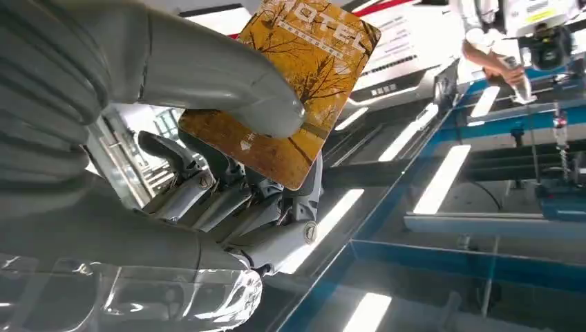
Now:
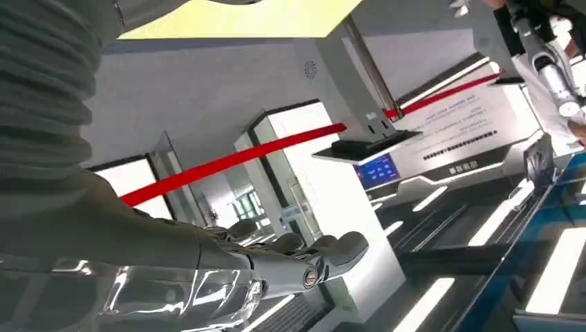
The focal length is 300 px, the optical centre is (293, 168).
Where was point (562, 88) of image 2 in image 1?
[473, 12]
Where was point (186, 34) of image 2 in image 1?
out of view
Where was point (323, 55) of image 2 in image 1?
out of view
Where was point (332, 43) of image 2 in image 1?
out of view
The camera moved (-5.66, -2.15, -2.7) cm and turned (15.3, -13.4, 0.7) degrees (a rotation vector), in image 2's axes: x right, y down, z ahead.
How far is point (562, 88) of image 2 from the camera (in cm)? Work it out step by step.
In image 1: (473, 12)
Lens distortion: small
With the camera's turn undone = (473, 12) rotated by (-15.3, 13.4, -0.7) degrees = (557, 83)
Disparity in x = 557 - 562 = -5 px, too small to triangulate
Depth by eye ≈ 164.7 cm
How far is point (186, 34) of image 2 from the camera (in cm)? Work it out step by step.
In image 1: out of view, so can't triangulate
Depth by eye ≈ 42.4 cm
